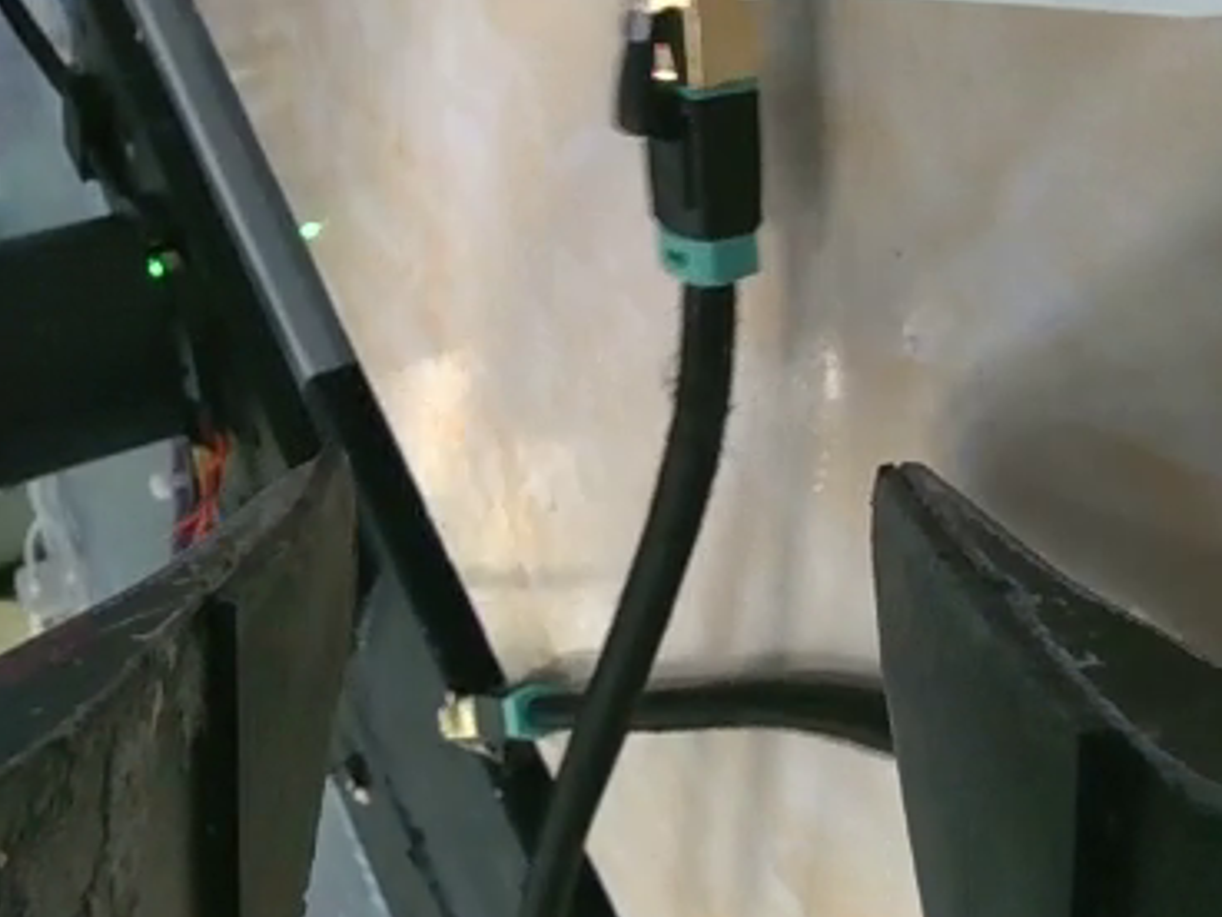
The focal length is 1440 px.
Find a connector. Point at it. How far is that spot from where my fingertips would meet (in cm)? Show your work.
Where the fingertips would meet: pixel (613, 491), depth ≈ 14.9 cm
Connector: pixel (695, 31), depth ≈ 14.4 cm
Forward = object depth - fingertip depth = 14.4 - 14.9 = -0.5 cm
Right of the fingertips ≈ 0.8 cm
Down from the fingertips ≈ -4.7 cm
Total distance = √(forward² + right² + down²) = √((-0.5)² + 0.8² + (-4.7)²) = 4.8 cm
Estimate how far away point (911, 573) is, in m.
0.128
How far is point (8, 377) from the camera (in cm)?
34.6
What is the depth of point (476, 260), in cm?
24.3
